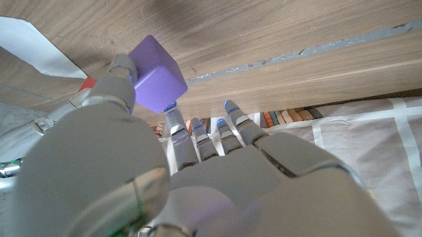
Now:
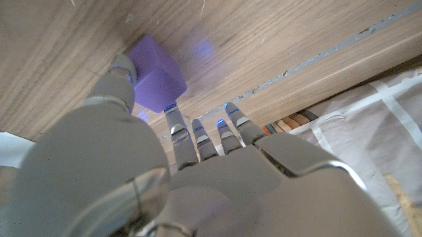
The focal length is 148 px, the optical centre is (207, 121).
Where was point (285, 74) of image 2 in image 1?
[301, 53]
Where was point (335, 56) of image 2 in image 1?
[359, 49]
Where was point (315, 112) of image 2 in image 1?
[322, 111]
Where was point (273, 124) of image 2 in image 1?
[277, 112]
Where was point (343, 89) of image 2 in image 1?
[359, 96]
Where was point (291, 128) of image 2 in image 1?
[293, 120]
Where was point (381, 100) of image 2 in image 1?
[393, 118]
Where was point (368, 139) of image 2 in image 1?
[363, 152]
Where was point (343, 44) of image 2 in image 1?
[372, 36]
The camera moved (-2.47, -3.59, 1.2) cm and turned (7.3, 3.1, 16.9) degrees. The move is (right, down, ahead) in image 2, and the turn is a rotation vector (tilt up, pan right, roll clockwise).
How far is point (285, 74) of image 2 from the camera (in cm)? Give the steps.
Match in image 1: (301, 53)
Lens distortion: small, but non-square pixels can throw off triangulation
Depth ≈ 25.6 cm
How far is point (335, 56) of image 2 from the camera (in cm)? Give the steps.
Match in image 1: (359, 49)
Lens distortion: small, but non-square pixels can throw off triangulation
Depth ≈ 24.9 cm
